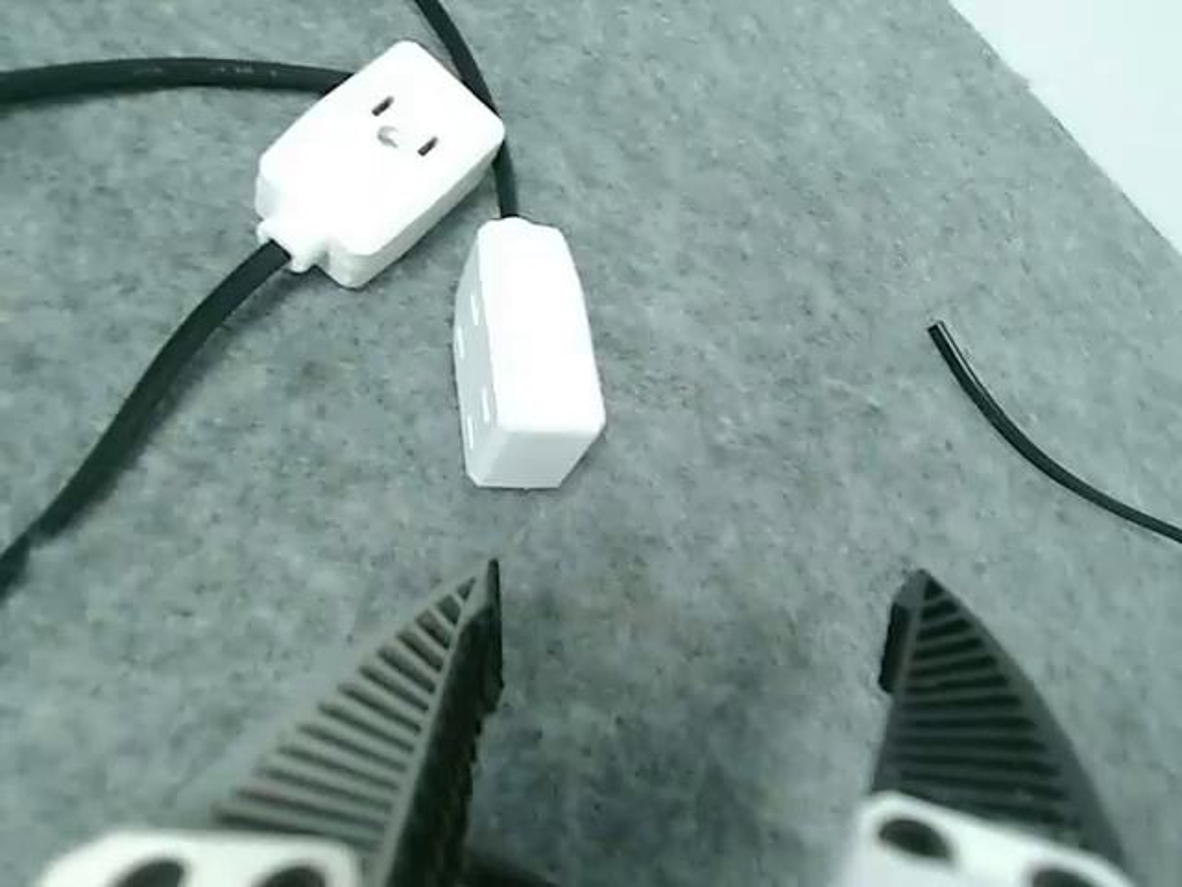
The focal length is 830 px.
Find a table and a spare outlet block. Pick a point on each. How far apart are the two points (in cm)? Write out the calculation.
Table: pixel (778, 279), depth: about 24.5 cm
Spare outlet block: pixel (529, 361), depth: about 15.6 cm
Difference across the image: about 7.5 cm
Depth difference = 24.5 - 15.6 = 8.9 cm
Distance = sqrt(difference across the image^2 + depth difference^2) = sqrt(7.5^2 + 8.9^2) = 11.6 cm
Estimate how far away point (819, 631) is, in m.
0.205
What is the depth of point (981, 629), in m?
0.100
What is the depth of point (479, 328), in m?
0.164
